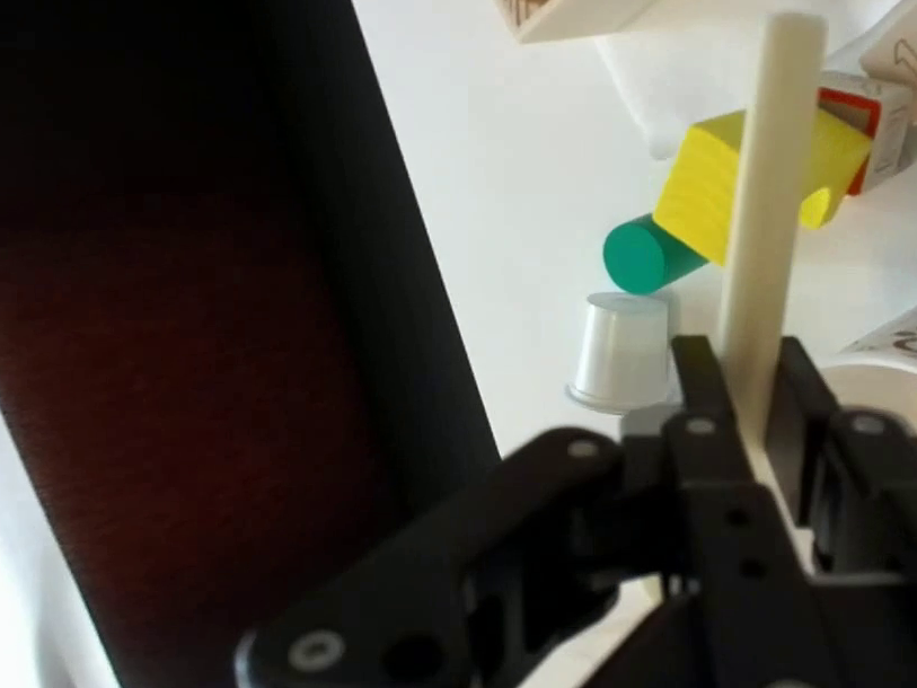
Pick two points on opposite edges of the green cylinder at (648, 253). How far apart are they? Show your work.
Physical size ≈ 2.8 cm
Edge pixels: (631, 220), (666, 286)
Size in pixels = sqrt((666 - 631)^2 + (286 - 220)^2) = 75 px
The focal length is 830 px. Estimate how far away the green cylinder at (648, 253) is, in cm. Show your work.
Distance from the camera = focal length * physical size / size in pixels = 830 * 2.8 / 75 = 31.0 cm
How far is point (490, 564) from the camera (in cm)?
9.7
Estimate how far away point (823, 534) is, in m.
0.131
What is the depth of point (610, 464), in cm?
11.8
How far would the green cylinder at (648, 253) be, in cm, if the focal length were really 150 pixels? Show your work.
Distance from the camera = focal length * physical size / size in pixels = 150 * 2.8 / 75 = 5.6 cm
